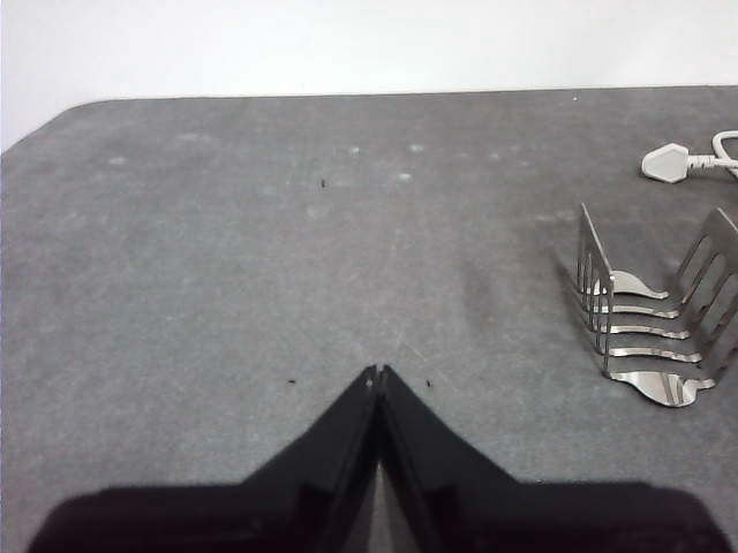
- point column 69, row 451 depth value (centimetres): 24.7
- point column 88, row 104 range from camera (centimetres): 71.1
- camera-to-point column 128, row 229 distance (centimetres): 42.3
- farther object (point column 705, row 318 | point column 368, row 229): point column 368, row 229
